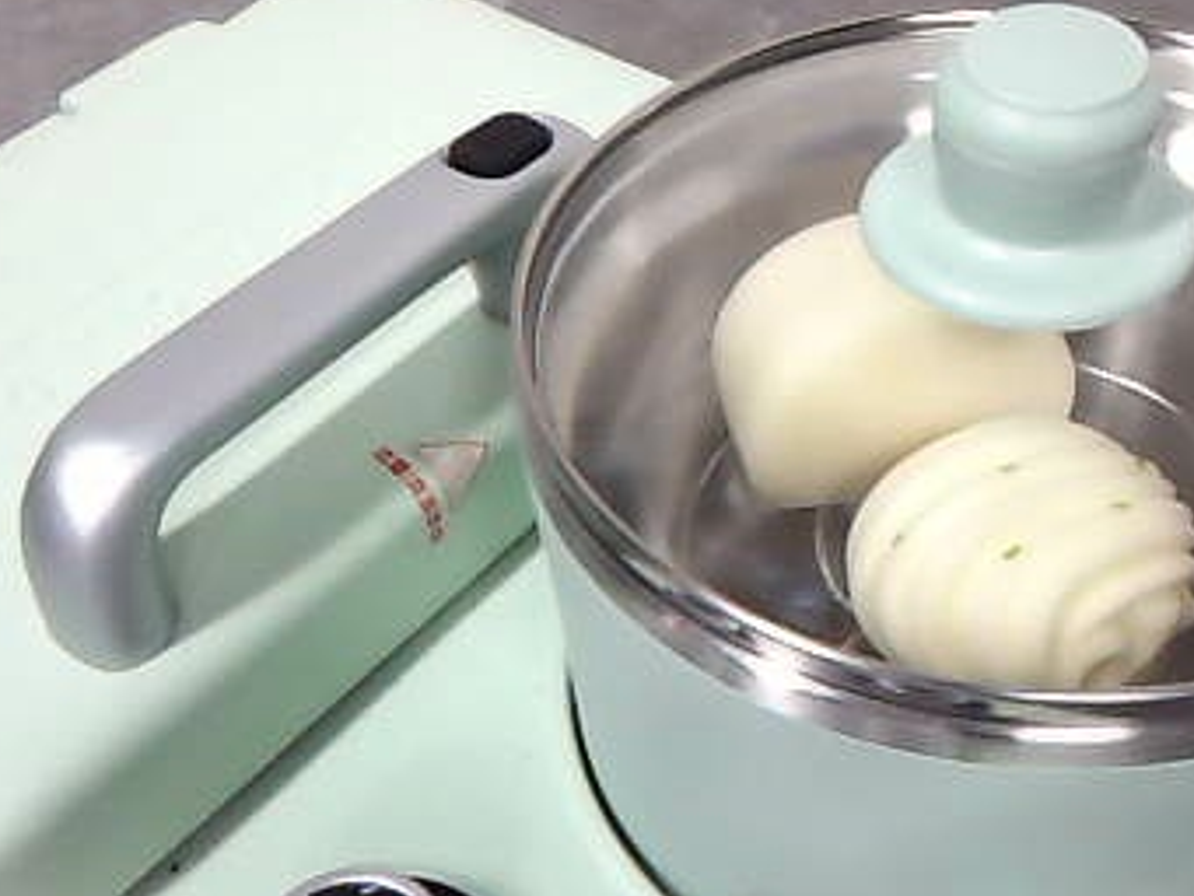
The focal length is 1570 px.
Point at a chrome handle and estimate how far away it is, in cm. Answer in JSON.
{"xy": [176, 400], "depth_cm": 26.3}
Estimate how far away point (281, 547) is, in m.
0.29
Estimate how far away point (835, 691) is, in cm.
20.4
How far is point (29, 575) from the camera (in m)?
0.27
